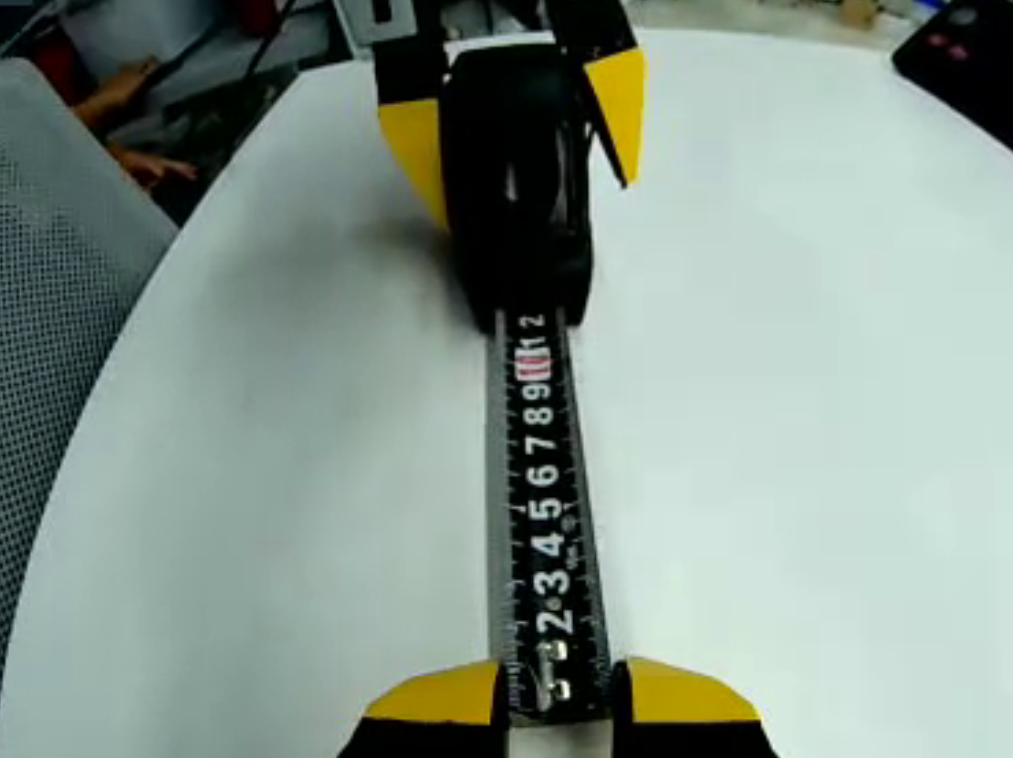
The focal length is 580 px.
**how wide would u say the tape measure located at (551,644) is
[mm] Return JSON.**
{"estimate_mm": 25}

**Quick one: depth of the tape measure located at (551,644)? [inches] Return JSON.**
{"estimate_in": 4.7}

